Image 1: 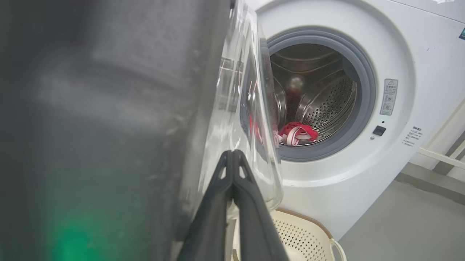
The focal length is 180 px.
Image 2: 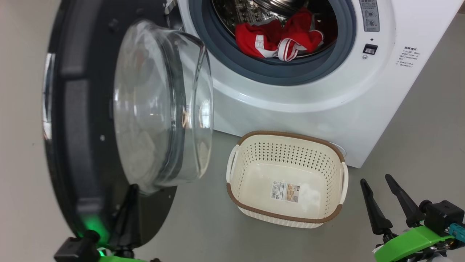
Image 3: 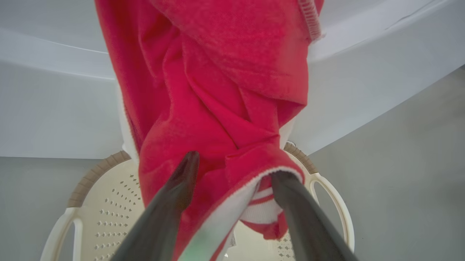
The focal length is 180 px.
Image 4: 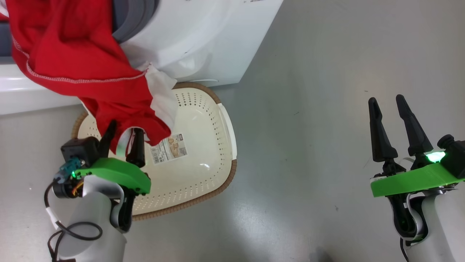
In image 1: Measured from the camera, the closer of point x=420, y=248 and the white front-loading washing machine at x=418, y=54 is the white front-loading washing machine at x=418, y=54.
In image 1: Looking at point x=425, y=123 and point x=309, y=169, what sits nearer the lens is point x=425, y=123.
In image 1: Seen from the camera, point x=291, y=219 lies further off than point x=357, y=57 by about 20 cm.
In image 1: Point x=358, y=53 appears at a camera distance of 36 cm.
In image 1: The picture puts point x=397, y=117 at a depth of 39 cm.
